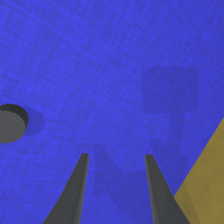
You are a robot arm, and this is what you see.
- depth reading for the cap at (12, 122): 102 mm
- the spot at pixel (71, 158) z-depth: 148 mm
- viewer distance to the spot at pixel (115, 39): 125 mm
- closer: the spot at pixel (2, 12) or the spot at pixel (7, 201): the spot at pixel (2, 12)
